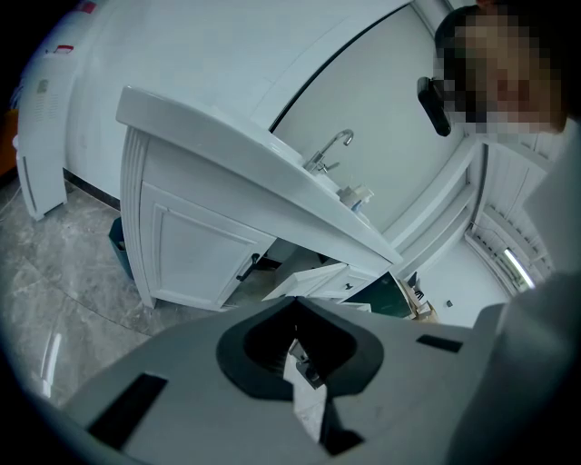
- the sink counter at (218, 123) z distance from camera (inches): 4.8
